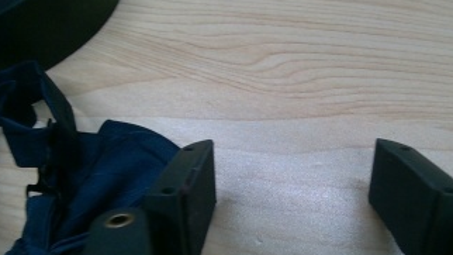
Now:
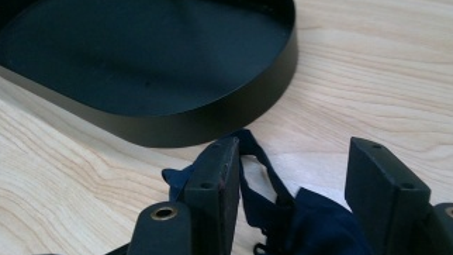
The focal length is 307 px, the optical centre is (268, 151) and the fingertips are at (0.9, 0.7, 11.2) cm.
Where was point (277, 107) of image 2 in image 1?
[94, 42]
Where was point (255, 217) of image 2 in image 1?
[28, 157]
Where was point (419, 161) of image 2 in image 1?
[248, 73]
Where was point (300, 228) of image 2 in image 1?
[94, 162]
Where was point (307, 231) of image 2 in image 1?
[100, 163]
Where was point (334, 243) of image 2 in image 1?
[131, 170]
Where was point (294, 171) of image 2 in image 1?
[107, 106]
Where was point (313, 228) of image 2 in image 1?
[109, 159]
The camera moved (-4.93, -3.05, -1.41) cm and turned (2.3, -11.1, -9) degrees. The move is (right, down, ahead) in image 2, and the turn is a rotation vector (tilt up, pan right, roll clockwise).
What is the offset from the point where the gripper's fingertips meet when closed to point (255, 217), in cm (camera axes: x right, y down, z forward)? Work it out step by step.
Same point in image 1: (28, 157)
Lens distortion: small
With the camera's turn undone = (28, 157) rotated by (-2.3, 11.1, 9) degrees = (113, 139)
Shift in x = 113 - 255 = -142 px
Pixels from centre = 113 - 268 = -155 px
Depth = (focal length × move right - pixels from centre × move ahead) / shift = (307 × (-4.93) - (-155) × (-1.41)) / (-142) = (-1513.51 - 218.55) / (-142) = -1732.06 / (-142) = 12.2 cm
Right of the camera = (x - centre x) × depth / focal length = (255 - 268) × 12.2 / 307 = -0.5 cm
Down from the camera = (y - centre y) × depth / focal length = (217 - 151) × 12.2 / 307 = 2.6 cm
Offset = (right, down, depth) - fingertips = (-0.5, 2.6, 12.2) - (0.9, 0.7, 11.2) = (-1.4, 1.9, 1.0) cm
Between the fingers? no
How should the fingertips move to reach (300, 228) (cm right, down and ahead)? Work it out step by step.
Same point in image 1: (94, 162)
Lens distortion: small
With the camera's turn undone = (94, 162) rotated by (-2.3, 11.1, 9) degrees = (165, 152)
Shift in x = 165 - 300 = -135 px
Pixels from centre = 165 - 268 = -103 px
Depth = (focal length × move right - pixels from centre × move ahead) / shift = (307 × (-4.93) - (-103) × (-1.41)) / (-135) = (-1513.51 - 145.23) / (-135) = -1658.74 / (-135) = 12.3 cm
Right of the camera = (x - centre x) × depth / focal length = (300 - 268) × 12.3 / 307 = 1.3 cm
Down from the camera = (y - centre y) × depth / focal length = (228 - 151) × 12.3 / 307 = 3.1 cm
Offset = (right, down, depth) - fingertips = (1.3, 3.1, 12.3) - (0.9, 0.7, 11.2) = (0.4, 2.4, 1.1) cm
Between the fingers? no
